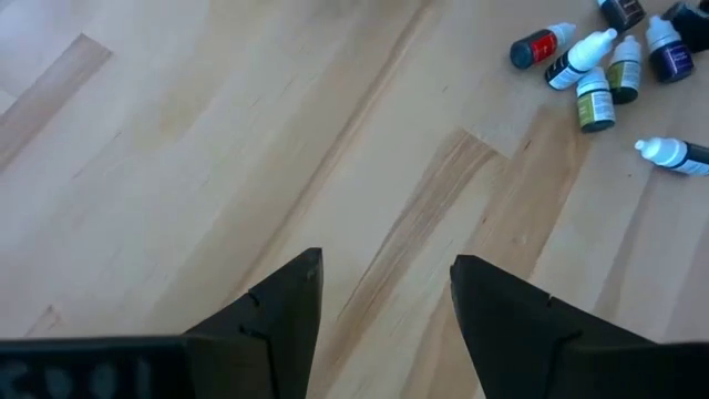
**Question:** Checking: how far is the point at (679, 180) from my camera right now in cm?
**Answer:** roughly 26.0 cm

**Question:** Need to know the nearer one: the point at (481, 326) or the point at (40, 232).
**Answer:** the point at (481, 326)

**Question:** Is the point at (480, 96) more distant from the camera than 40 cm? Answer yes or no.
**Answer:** no

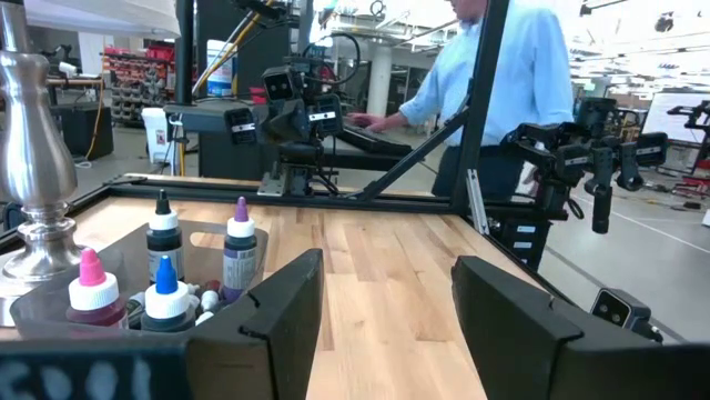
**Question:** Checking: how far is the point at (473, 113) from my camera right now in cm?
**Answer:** roughly 69.6 cm

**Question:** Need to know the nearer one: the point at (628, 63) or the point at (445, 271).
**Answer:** the point at (445, 271)

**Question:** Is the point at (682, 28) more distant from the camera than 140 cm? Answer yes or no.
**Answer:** yes

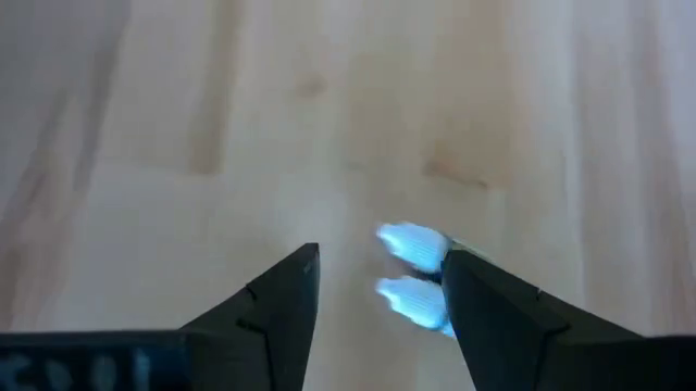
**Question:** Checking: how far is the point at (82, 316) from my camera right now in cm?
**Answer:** roughly 12.9 cm

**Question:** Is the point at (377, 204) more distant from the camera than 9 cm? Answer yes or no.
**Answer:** yes

